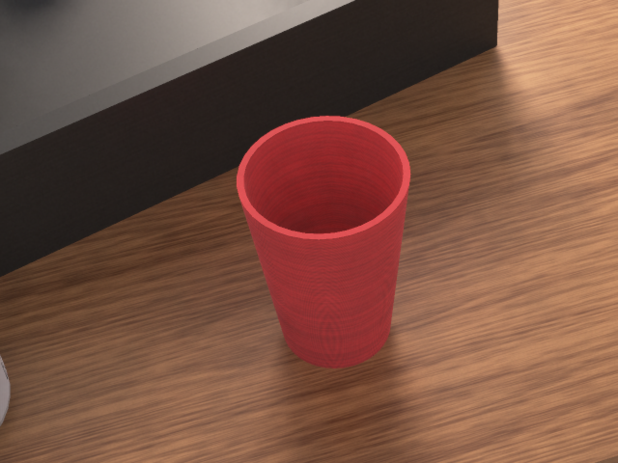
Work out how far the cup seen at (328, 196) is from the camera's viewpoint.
roughly 623mm
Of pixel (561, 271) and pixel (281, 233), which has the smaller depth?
pixel (281, 233)
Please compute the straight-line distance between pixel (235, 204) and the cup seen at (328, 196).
roughly 95mm
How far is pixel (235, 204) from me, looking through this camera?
roughly 705mm
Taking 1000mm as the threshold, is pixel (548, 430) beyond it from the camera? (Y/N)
N
